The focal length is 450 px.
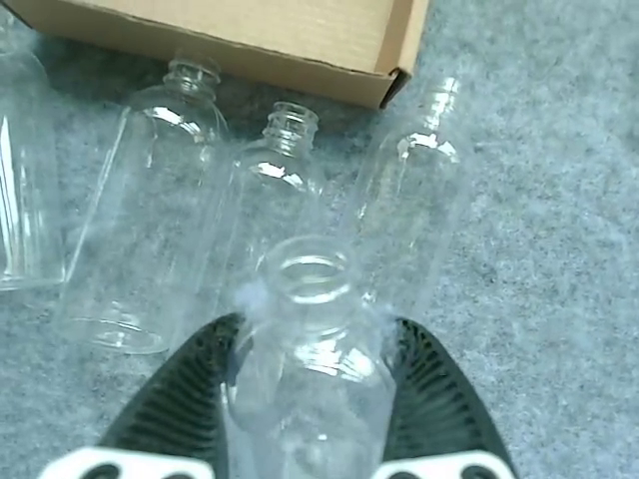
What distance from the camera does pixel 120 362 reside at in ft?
0.61

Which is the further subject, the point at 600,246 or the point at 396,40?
the point at 600,246

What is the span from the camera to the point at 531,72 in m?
0.20

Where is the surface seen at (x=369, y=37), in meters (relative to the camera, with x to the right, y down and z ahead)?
(0.017, -0.087, 0.194)

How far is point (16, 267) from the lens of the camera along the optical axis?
184 millimetres

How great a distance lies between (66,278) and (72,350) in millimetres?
29

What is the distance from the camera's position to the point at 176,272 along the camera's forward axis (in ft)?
0.62

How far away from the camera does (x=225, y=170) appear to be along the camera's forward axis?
0.19 metres

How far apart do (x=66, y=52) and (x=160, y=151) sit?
57 mm

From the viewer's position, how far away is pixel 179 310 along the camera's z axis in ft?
0.62

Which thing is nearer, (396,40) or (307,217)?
(396,40)

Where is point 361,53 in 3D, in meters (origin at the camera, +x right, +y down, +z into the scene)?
(0.013, -0.080, 0.193)

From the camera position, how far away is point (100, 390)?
18.5cm

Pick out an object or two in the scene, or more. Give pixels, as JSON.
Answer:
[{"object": "clear bottle", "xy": [305, 383]}]

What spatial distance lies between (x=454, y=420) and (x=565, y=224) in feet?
0.47

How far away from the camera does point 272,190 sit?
0.628 ft

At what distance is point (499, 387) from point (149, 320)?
0.15 meters

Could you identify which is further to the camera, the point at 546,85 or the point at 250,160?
the point at 546,85
